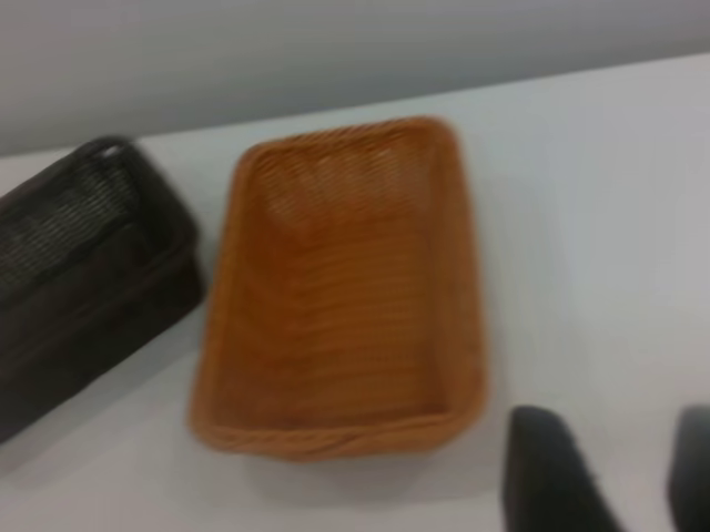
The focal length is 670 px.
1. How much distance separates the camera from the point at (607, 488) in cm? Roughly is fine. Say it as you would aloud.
Forty-one centimetres.
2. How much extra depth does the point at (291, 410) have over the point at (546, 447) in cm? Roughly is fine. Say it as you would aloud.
Thirty-eight centimetres.
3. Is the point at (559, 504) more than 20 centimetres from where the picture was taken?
No.
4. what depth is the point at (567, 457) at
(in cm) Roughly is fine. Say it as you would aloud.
Ten centimetres.
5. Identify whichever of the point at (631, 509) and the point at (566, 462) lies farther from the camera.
The point at (631, 509).
